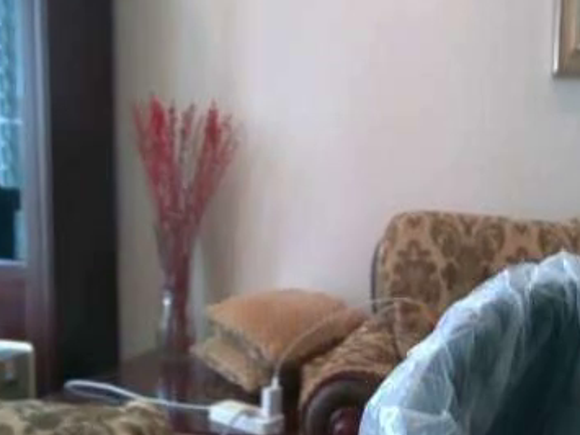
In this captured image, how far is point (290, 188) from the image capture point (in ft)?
7.40

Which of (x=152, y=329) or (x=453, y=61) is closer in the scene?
(x=453, y=61)

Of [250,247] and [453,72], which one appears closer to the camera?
[453,72]

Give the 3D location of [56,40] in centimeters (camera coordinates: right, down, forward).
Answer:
(-82.8, -47.3, 211.3)

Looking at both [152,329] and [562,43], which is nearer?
[562,43]

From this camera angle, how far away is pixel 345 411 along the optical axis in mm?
1232

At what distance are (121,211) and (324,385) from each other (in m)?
1.46

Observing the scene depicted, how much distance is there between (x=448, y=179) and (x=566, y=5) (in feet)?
2.19

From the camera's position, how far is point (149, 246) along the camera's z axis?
2413mm

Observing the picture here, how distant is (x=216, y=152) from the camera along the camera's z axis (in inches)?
89.44

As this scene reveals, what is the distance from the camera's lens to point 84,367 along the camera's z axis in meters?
2.20

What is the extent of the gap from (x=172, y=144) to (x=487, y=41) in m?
1.28

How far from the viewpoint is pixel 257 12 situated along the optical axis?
90.64 inches

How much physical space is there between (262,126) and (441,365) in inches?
83.39

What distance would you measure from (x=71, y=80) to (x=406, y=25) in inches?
51.08

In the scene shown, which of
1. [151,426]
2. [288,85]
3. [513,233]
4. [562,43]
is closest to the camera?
[151,426]

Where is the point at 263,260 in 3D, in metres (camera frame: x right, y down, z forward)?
(-0.103, 0.138, 2.277)

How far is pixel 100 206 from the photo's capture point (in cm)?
233.7

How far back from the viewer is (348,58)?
2202 millimetres

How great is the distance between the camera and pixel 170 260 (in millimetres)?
2124

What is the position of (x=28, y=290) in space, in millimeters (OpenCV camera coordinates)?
(-927, 203, 2055)

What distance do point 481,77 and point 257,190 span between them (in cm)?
98.1

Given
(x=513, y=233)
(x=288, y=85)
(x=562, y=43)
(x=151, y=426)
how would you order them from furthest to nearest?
(x=288, y=85) > (x=562, y=43) > (x=513, y=233) > (x=151, y=426)
